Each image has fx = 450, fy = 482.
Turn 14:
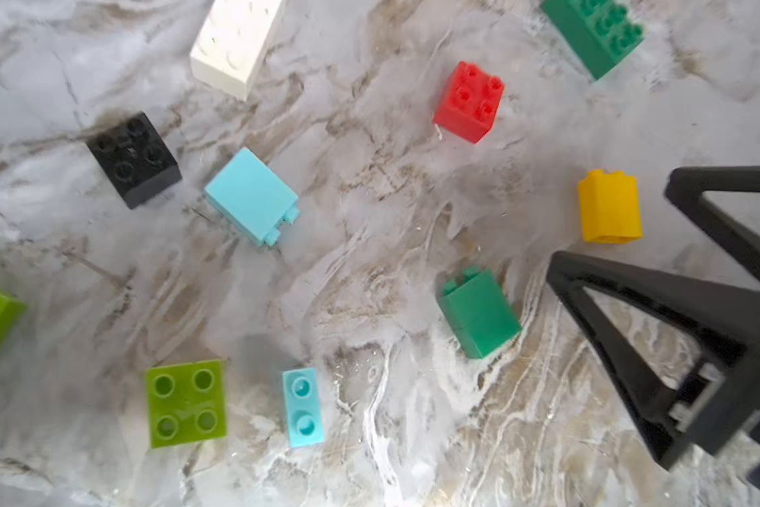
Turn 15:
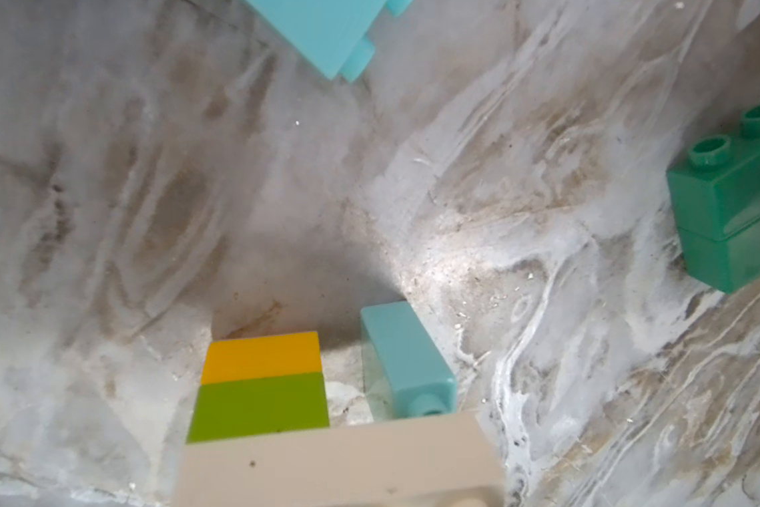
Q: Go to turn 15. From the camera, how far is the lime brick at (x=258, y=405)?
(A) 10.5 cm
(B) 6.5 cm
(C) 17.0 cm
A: A
